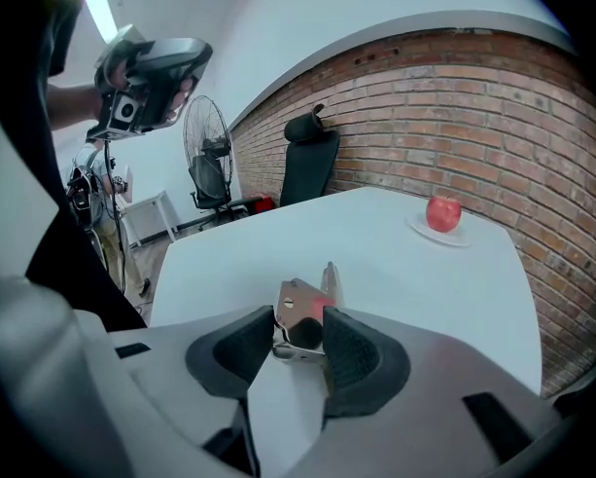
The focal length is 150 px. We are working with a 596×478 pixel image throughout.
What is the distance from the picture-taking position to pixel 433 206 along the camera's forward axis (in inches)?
9.93

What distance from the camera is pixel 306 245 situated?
258 millimetres

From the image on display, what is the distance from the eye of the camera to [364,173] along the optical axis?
2.186ft

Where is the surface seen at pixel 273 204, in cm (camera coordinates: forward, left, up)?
(157.7, 26.5, 37.2)

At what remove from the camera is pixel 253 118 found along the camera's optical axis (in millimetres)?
1308

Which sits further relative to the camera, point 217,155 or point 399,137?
point 217,155

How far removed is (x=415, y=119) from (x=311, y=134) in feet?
1.573

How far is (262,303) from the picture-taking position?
163 mm

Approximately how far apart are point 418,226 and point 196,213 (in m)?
3.001

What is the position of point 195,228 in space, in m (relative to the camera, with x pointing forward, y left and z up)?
(2.297, 1.796, 0.185)

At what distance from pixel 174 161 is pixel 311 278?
2.886 m

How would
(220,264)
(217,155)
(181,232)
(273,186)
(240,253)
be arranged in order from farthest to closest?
(181,232) → (273,186) → (217,155) → (240,253) → (220,264)

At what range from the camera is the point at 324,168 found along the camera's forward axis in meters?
0.641

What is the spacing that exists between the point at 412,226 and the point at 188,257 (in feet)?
1.575

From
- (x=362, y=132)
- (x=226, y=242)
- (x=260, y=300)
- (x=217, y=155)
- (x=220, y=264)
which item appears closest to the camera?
(x=260, y=300)

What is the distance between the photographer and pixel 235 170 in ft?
7.777

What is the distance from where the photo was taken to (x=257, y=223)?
35.6 centimetres

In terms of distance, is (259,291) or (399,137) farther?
(399,137)

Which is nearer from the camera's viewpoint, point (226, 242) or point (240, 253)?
point (240, 253)

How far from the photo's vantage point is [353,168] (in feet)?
2.302

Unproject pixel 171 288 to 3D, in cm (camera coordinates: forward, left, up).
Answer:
(18.2, 19.6, -7.8)

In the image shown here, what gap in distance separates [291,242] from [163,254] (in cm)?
229.8

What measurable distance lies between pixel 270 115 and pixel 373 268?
1471 mm
